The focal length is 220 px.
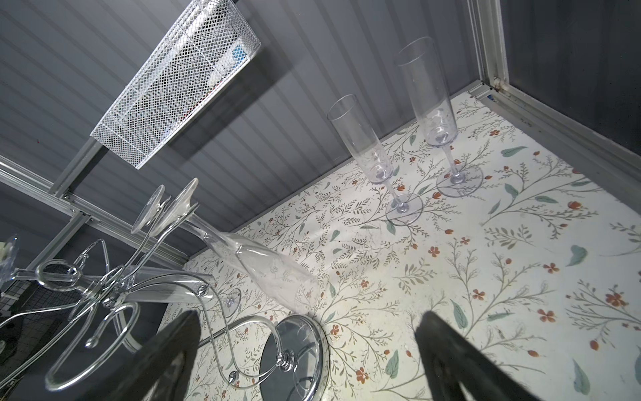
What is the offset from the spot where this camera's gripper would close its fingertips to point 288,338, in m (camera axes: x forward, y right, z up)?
(0.328, -0.036, -0.200)

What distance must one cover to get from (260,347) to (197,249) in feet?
2.06

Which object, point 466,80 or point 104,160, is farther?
point 104,160

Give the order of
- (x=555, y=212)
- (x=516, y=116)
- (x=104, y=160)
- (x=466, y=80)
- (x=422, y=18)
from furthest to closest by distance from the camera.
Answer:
(x=104, y=160) → (x=466, y=80) → (x=422, y=18) → (x=516, y=116) → (x=555, y=212)

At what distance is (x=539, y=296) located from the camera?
263 millimetres

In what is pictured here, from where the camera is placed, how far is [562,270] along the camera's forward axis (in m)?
0.26

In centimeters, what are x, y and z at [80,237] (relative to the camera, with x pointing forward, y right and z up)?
(74.7, -75.9, -13.2)

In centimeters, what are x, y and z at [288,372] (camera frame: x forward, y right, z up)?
(38.2, -3.3, -28.2)

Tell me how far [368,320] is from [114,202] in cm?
89.5

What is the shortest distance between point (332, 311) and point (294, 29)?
1.757 feet

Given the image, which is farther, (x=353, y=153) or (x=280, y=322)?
(x=280, y=322)

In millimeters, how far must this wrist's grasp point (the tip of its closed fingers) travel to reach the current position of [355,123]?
259

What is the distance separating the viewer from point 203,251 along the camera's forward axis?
0.94 m

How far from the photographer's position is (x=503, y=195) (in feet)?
1.14

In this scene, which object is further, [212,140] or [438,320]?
[212,140]

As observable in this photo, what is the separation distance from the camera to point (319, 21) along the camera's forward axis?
462mm

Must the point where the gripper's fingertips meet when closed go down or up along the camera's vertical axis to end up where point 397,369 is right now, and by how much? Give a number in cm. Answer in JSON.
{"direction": "down", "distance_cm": 17.3}

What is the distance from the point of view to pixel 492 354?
26.1cm

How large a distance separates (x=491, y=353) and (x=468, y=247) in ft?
0.42

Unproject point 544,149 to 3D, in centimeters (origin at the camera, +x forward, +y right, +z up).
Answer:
(34.9, 36.7, 6.7)

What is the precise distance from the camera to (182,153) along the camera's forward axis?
660mm

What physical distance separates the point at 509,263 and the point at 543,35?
1.161ft

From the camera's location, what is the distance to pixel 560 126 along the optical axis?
372 mm

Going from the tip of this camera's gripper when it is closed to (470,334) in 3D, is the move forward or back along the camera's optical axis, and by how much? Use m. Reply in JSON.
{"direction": "forward", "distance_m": 0.188}

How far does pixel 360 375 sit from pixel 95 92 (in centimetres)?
79.4

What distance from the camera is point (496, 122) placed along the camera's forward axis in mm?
423

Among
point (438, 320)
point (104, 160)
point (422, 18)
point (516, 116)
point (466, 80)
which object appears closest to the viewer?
point (438, 320)
